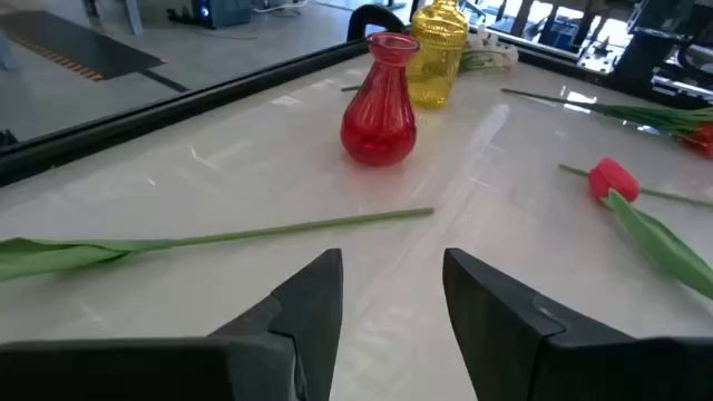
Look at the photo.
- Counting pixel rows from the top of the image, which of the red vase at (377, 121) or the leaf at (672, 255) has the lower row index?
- The red vase.
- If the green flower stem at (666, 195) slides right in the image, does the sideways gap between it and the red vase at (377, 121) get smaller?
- No.
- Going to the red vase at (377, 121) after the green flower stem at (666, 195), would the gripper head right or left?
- Left.
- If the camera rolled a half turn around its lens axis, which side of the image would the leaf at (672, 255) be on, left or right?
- Left.
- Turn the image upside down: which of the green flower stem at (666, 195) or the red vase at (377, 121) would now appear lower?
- The red vase.
